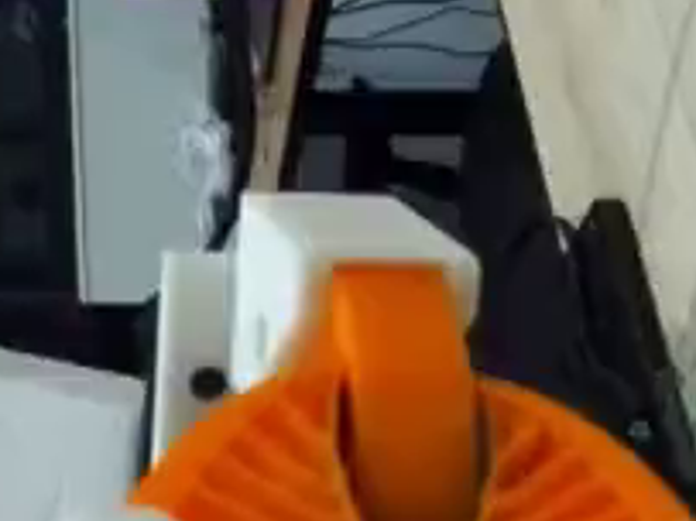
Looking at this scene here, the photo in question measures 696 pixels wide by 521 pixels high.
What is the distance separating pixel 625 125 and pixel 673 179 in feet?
0.15

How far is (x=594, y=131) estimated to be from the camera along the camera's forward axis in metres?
0.52

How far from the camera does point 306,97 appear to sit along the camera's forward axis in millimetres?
1853

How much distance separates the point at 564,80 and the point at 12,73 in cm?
334.0

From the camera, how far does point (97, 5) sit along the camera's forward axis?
222.6 centimetres

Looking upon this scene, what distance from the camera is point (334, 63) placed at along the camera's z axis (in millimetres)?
2145

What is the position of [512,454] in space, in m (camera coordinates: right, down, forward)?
(0.023, 0.027, 0.174)

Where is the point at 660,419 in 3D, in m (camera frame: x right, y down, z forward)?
(0.111, 0.057, 0.440)

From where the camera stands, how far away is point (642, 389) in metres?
0.45

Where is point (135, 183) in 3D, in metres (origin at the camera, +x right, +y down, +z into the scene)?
(-0.354, -0.127, 2.131)

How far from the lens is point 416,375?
183mm

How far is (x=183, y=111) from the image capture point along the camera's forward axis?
2.17 metres

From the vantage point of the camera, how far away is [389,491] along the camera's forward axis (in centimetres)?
17.9

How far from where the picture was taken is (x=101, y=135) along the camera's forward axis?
2155 mm
